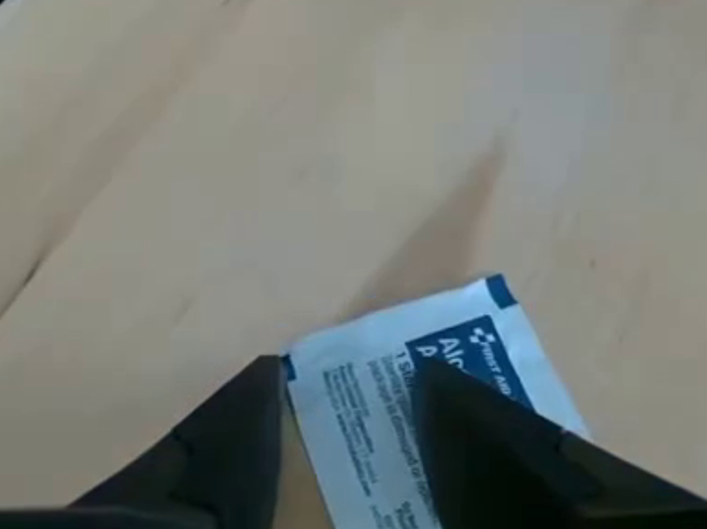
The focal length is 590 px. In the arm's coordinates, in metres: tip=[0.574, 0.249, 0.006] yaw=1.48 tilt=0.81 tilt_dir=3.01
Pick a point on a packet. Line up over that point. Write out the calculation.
Packet: pixel (325, 403)
Spot straight below the gripper: (355, 376)
Gap right in the picture ≈ -0.006 m
Gap up in the picture ≈ -0.006 m
Picture right, in the arm's axes = (cos(yaw), sin(yaw)) = (cos(1.48), sin(1.48)) = (0.091, 0.996)
Picture up, in the arm's axes = (-sin(yaw), cos(yaw)) = (-0.996, 0.091)
Move = gap right * picture right + gap up * picture up = -0.006 * (0.091, 0.996) + (-0.006) * (-0.996, 0.091) = (0.005, -0.007) m
Goal = tip + move = (0.574, 0.249) + (0.005, -0.007) = (0.579, 0.242) m
Distance to move = sqrt(0.005^2 + (-0.007)^2) = 0.009 m
Lined up before the move (within 0.02 m)? 0.009 < 0.02, so yes
